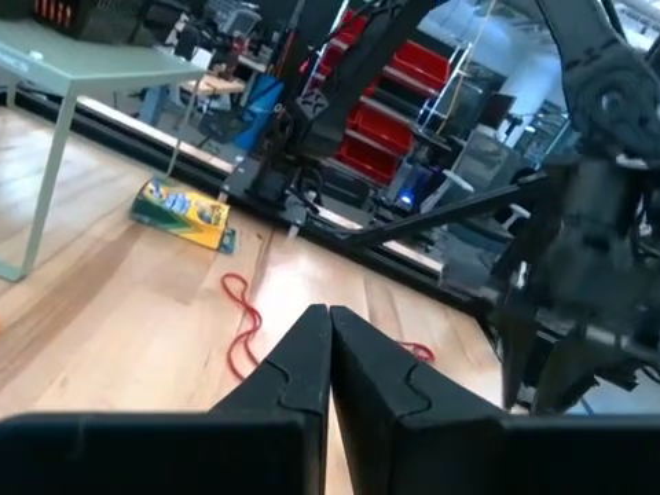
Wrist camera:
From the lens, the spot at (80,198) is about 0.44 meters away.
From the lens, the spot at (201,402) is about 0.29 meters away.
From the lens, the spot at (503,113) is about 3.79 meters away.
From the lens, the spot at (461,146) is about 3.69 meters away.
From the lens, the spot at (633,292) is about 0.31 meters away.
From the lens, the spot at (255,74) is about 3.62 meters away.
